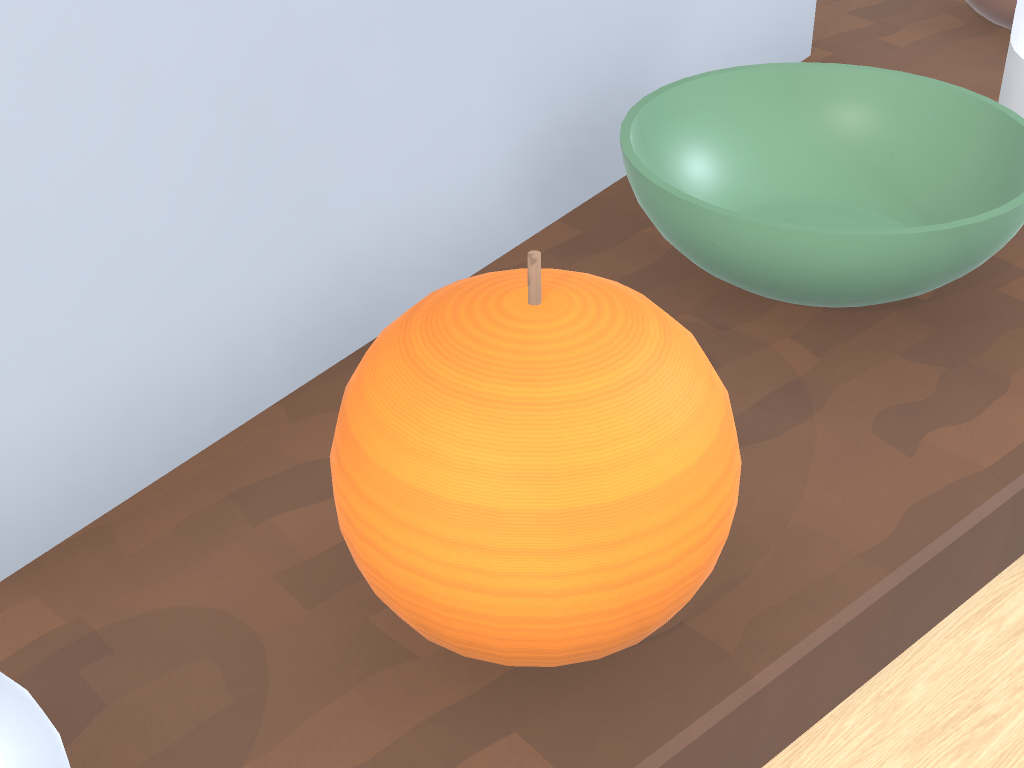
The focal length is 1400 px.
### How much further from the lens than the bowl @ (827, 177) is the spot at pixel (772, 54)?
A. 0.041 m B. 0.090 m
B. 0.090 m

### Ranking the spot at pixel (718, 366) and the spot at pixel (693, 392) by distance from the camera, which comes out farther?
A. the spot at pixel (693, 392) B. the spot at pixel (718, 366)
B. the spot at pixel (718, 366)

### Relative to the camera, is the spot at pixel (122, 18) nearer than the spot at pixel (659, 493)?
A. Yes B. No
B. No

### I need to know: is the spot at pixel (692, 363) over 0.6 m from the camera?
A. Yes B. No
B. No

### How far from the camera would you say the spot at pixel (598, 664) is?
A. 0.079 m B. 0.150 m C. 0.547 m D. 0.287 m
D. 0.287 m

